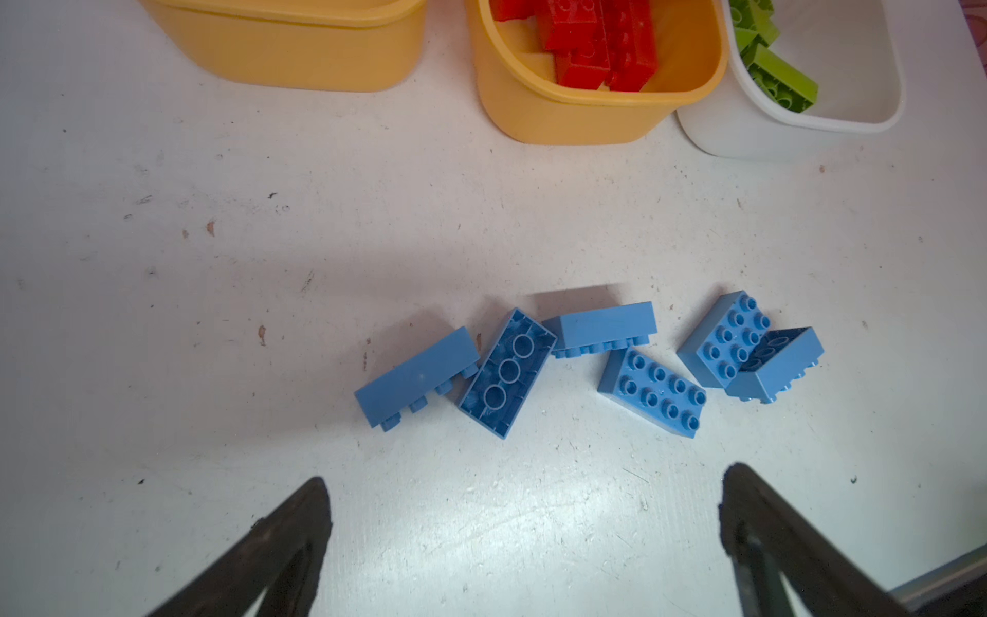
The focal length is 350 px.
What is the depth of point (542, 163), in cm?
25.1
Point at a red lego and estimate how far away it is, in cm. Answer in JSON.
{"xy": [570, 26], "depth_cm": 22.4}
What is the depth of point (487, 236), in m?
0.23
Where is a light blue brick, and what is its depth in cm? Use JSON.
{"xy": [639, 382], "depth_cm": 22.0}
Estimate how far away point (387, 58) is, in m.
0.20
